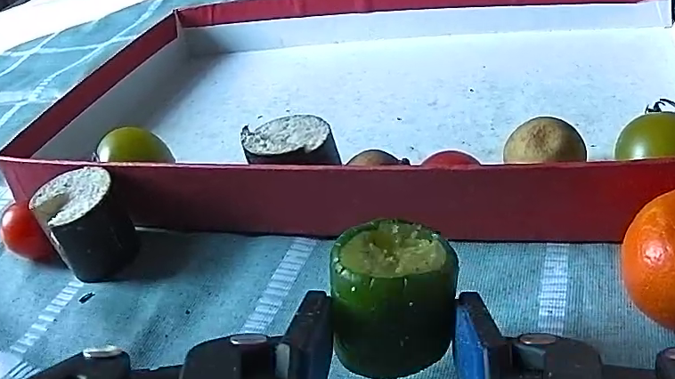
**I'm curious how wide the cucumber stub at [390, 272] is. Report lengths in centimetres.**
I'd put it at 2.5 centimeters.

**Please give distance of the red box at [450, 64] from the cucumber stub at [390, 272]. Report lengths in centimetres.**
roughly 22.6 centimeters

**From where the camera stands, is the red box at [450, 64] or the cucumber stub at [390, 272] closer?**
Going with the cucumber stub.

